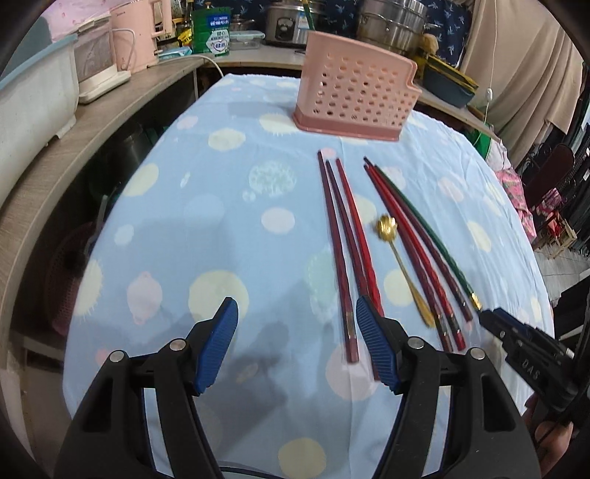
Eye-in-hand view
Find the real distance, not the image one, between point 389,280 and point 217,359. About 0.160 meters.
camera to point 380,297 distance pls About 0.179 meters.
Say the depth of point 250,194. About 0.219 meters.
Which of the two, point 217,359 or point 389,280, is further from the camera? Point 389,280.
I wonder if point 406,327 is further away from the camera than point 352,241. No.
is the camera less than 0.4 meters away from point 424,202 Yes.
